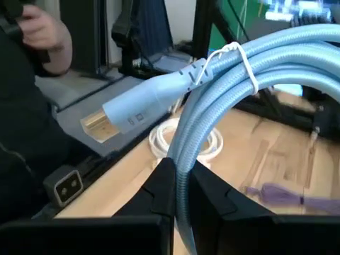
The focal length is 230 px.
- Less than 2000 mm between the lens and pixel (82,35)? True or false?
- False
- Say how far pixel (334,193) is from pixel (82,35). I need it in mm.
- About 2996 mm
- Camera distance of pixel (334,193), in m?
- About 0.404 m
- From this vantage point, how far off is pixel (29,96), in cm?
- About 53.4 cm
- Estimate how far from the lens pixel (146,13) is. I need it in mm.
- About 3054 mm
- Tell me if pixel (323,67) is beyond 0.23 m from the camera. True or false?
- False
